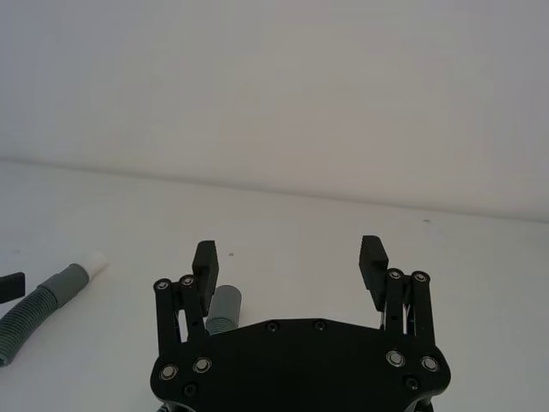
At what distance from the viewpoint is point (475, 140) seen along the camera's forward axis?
391 mm

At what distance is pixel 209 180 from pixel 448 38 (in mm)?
342

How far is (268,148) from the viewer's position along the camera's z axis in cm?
45.0

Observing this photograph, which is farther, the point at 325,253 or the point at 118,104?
the point at 118,104

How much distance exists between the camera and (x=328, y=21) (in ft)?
1.156

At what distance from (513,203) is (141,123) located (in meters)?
0.505

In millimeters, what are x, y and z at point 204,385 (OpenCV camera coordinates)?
(-20, 51, 95)

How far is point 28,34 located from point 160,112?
0.186 metres

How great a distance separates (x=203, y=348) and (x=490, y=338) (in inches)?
11.09

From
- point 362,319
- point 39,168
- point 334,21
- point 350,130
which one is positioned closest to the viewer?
point 362,319

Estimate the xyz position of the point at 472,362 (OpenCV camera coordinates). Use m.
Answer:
(0.157, 0.126, 0.267)

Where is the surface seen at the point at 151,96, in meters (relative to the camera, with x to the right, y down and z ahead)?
(-0.164, -0.144, 0.442)

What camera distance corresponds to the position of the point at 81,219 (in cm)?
41.0

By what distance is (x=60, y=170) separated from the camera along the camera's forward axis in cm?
51.0

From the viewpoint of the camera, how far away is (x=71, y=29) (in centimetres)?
41.3

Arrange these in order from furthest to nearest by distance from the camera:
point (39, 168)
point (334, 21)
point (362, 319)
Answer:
1. point (39, 168)
2. point (334, 21)
3. point (362, 319)

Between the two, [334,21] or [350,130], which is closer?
[334,21]

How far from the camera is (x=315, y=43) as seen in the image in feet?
1.203

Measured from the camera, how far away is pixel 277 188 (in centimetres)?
48.1

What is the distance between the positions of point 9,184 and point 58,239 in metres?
0.177

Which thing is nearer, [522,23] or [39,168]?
[522,23]

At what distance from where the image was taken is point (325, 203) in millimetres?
453

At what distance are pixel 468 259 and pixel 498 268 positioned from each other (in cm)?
3.0
